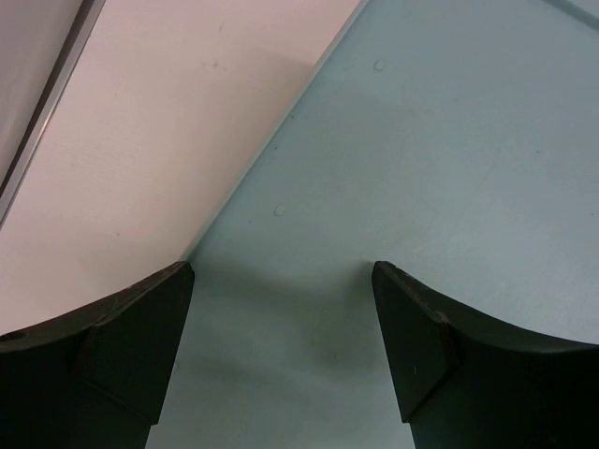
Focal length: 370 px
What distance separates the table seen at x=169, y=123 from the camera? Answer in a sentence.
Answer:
The distance between the camera and the table seen at x=169, y=123 comes out to 328 mm.
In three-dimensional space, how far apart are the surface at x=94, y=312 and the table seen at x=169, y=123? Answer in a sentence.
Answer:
From the surface at x=94, y=312 to the table seen at x=169, y=123 it is 274 mm.
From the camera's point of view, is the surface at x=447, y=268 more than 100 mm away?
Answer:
Yes
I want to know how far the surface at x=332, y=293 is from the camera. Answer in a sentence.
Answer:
From where the picture was taken, the surface at x=332, y=293 is about 154 mm away.
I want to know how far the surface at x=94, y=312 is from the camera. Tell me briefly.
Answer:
The surface at x=94, y=312 sits 89 mm from the camera.
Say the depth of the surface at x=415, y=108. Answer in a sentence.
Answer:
Along the camera's viewing axis, the surface at x=415, y=108 is 159 mm out.
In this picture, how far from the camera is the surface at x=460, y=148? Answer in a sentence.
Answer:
Seen from the camera, the surface at x=460, y=148 lies at a depth of 160 mm.
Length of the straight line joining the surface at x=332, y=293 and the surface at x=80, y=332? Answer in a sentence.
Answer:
Between the surface at x=332, y=293 and the surface at x=80, y=332, the distance is 98 mm.
